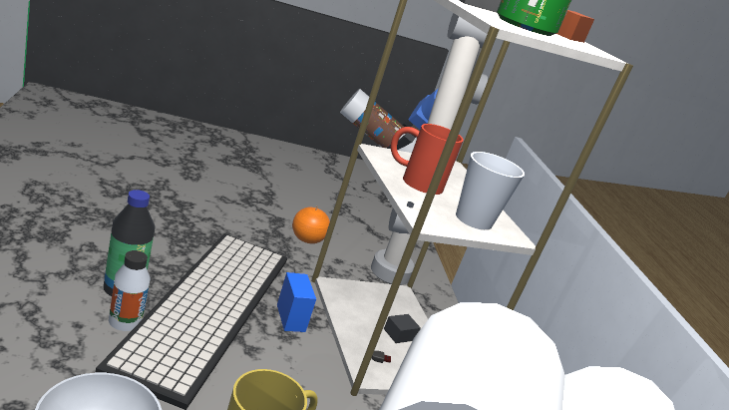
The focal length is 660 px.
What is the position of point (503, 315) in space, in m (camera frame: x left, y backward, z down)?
(-0.058, -0.275, 0.046)

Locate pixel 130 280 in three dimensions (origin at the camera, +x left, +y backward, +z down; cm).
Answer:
(32.6, -90.3, 10.5)

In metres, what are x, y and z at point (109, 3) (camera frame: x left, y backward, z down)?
(0.613, -1.571, -0.483)

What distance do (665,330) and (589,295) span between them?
0.239 metres

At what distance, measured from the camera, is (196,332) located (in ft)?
3.133

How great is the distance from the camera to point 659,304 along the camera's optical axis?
117.8 centimetres

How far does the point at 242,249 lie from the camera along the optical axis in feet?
3.925

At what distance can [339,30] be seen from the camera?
5.474 feet

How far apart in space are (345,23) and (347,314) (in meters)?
0.840

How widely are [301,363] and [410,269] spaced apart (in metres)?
0.364

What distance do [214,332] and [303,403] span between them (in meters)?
0.246

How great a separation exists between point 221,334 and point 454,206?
1.290ft

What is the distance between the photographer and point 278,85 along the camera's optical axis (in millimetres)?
1713

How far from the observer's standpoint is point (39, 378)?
81.2 cm

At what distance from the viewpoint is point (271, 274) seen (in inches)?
45.57

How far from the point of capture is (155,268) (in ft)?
3.583

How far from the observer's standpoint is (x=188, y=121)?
67.33 inches

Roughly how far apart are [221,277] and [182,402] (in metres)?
0.295
